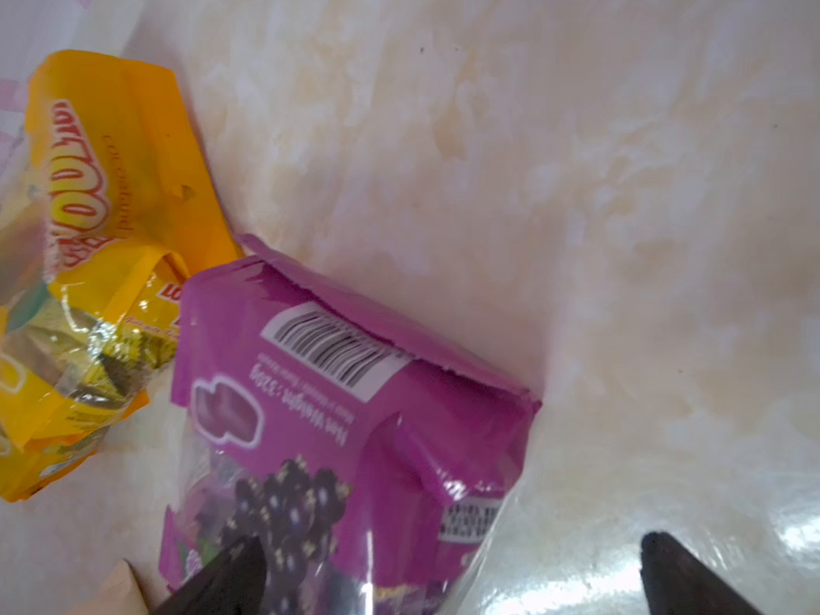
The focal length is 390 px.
1. If this image were spun half a turn, would the gripper appear left of the yellow packet at pixel (59, 271)?
Yes.
2. If the purple packet at pixel (354, 453) and the yellow packet at pixel (59, 271) were accidentally swapped, on which side of the purple packet at pixel (354, 453) would the yellow packet at pixel (59, 271) then be, left or right?
Right.
